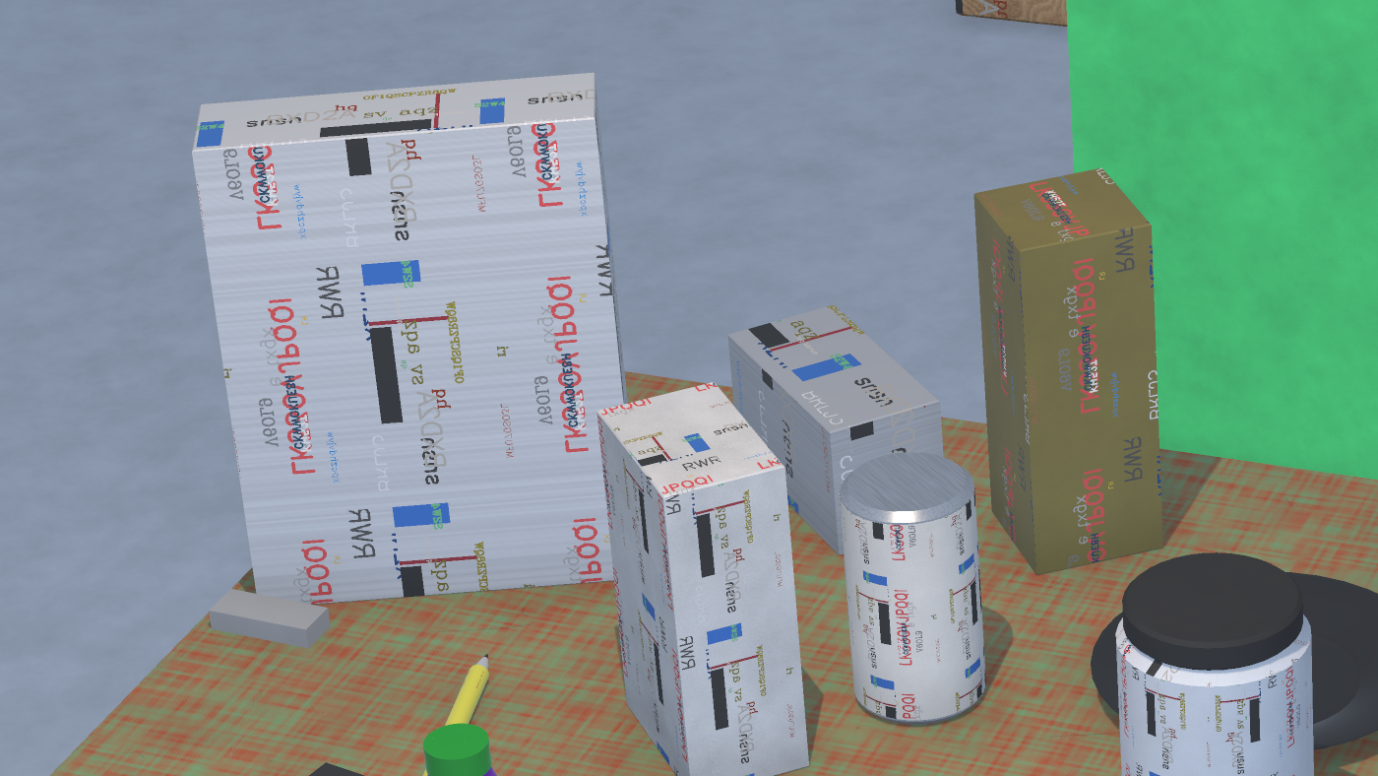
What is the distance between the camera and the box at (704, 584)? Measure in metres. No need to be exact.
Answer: 2.2
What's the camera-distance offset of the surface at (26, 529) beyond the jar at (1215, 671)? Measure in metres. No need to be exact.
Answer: 1.9
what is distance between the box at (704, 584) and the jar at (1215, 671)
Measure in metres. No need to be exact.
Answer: 0.3
